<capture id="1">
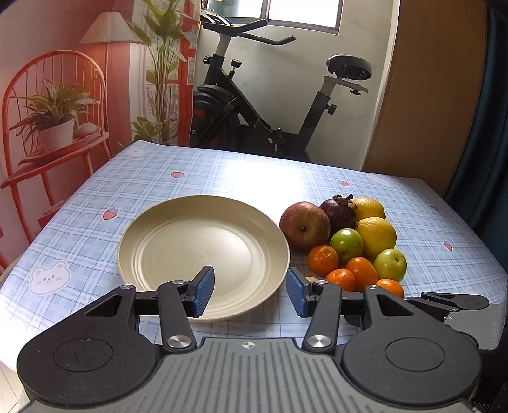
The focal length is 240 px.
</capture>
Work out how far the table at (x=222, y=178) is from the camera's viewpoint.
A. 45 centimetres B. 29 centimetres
A
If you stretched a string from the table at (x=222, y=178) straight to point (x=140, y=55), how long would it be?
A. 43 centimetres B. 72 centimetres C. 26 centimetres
B
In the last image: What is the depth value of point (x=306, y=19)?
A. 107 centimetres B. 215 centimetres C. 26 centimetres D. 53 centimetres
A
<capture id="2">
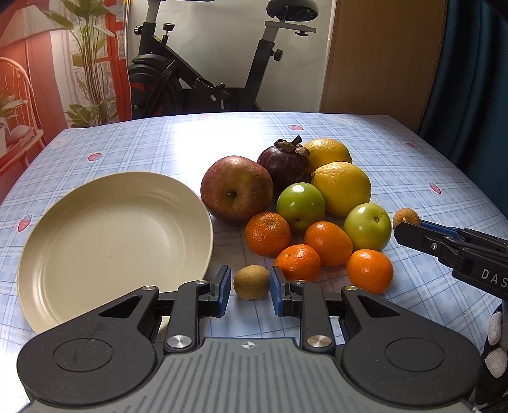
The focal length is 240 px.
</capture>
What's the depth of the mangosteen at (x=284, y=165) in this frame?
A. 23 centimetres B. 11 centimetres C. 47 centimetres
A
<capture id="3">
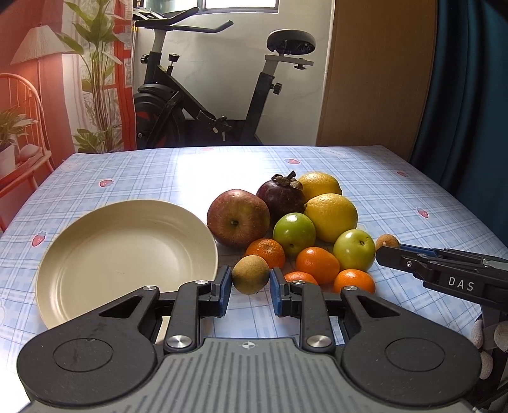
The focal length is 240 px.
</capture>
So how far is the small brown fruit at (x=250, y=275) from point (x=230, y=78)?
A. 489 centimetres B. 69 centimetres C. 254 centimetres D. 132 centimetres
D
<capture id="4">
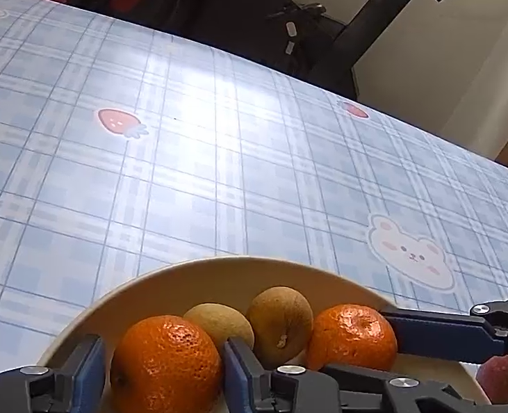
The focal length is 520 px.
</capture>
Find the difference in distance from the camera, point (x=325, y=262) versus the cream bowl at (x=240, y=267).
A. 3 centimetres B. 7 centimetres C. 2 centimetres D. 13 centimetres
B
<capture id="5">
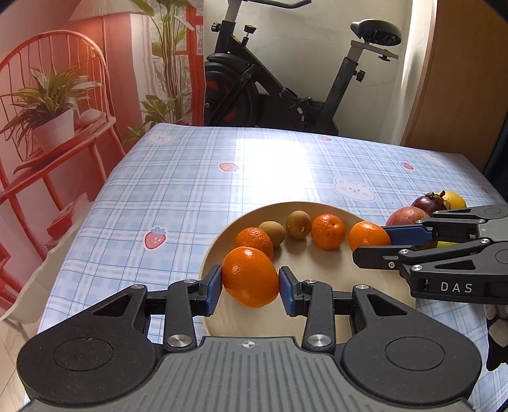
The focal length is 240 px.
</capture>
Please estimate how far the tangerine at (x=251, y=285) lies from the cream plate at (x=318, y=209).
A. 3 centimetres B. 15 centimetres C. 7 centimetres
B
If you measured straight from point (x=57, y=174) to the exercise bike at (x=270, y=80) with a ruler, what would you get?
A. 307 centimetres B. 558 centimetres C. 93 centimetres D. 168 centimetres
C
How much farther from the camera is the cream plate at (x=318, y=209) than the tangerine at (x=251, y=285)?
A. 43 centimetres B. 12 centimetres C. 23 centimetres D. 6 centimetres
B
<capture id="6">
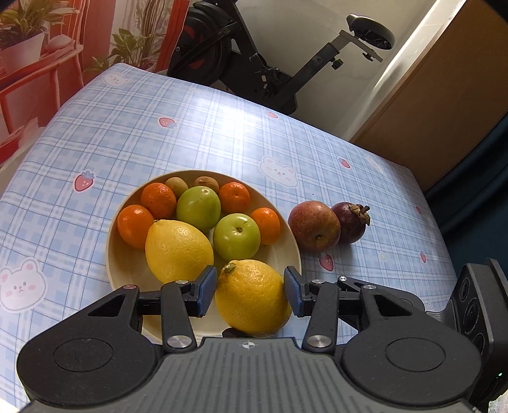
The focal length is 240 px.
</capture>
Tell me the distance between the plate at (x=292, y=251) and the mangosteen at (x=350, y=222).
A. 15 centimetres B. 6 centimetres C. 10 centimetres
C
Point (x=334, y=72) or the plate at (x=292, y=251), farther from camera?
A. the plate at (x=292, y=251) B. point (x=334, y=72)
B
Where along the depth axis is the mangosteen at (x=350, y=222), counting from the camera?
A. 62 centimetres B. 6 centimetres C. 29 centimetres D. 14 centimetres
C
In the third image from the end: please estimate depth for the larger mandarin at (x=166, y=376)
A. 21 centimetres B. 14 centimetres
B
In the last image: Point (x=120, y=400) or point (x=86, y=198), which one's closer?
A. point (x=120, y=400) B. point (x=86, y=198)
A
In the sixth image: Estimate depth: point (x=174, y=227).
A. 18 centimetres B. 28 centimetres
A
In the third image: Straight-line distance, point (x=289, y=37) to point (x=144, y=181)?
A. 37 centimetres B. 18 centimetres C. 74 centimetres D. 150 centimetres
C
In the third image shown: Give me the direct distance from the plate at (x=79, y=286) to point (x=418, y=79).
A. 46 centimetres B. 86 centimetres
B
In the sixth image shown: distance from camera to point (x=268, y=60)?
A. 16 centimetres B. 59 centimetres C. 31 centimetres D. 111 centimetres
D
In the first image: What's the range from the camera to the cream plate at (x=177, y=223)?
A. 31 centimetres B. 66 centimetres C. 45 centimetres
A
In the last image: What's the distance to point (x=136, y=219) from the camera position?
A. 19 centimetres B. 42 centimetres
A
